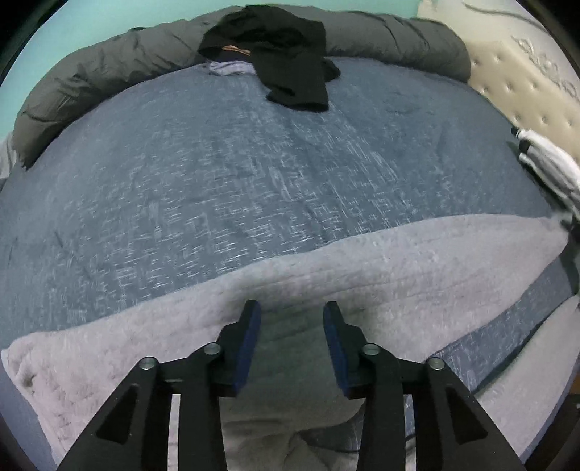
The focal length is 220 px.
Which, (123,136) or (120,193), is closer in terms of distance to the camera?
(120,193)

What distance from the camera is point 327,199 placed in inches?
8.90

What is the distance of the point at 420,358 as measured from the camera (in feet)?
0.48

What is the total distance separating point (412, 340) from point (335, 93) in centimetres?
43.1

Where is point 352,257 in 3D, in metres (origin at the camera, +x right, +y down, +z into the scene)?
(0.046, 0.007, 0.160)

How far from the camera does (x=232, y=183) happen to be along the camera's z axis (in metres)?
0.23

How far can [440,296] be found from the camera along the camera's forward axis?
6.40 inches

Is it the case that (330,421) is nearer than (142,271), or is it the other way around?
(330,421)

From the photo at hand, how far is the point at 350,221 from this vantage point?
0.706 feet

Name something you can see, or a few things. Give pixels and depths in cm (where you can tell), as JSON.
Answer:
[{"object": "blue-grey woven bedspread", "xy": [235, 174], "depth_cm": 23.6}, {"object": "long dark-grey rolled duvet", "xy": [90, 75]}, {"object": "long light-grey knitted garment", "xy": [381, 268], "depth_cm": 15.8}]

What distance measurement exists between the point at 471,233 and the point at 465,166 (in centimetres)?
18.2

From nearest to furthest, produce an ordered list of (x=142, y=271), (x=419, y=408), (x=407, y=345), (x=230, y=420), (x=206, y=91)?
(x=419, y=408)
(x=230, y=420)
(x=407, y=345)
(x=142, y=271)
(x=206, y=91)

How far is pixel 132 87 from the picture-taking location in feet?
1.21

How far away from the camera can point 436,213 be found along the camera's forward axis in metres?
0.23

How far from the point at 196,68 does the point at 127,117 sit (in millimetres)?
241

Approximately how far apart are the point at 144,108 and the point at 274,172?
356 millimetres

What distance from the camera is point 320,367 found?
0.427 ft

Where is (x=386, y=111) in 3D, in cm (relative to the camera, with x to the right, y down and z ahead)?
(18.4, -26.1, 34.2)
